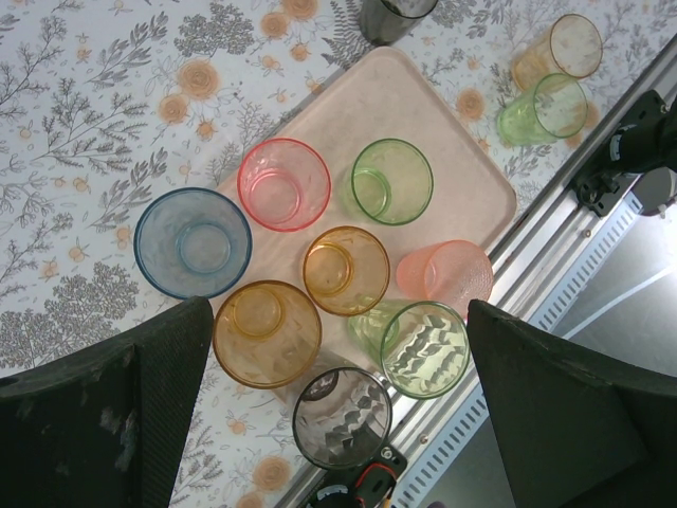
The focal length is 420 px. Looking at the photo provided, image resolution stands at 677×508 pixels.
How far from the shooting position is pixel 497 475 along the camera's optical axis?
0.529 meters

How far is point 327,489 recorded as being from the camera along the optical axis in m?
0.464

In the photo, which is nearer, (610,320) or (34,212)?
(34,212)

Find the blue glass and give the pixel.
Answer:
[193,242]

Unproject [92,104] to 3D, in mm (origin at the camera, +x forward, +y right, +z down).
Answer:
(414, -244, -152)

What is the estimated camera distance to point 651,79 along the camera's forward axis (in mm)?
593

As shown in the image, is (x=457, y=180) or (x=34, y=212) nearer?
(x=34, y=212)

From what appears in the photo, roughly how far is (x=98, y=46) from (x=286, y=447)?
467 mm

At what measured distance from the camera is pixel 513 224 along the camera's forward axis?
536mm

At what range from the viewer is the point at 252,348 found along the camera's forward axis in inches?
12.89

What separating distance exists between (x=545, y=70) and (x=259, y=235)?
38.0 centimetres

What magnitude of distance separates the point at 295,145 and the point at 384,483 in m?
0.389

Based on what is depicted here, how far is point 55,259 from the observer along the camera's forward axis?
0.405 m

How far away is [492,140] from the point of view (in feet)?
1.730

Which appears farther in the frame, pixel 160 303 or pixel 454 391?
pixel 454 391

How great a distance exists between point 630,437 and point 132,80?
0.486 meters

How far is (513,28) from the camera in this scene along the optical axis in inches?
21.11

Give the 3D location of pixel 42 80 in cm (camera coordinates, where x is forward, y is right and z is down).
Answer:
(40.3, -28.7, -17.1)

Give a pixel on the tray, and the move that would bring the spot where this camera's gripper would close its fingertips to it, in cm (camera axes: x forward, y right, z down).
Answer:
[423, 106], offset (35.0, 10.7, -19.8)
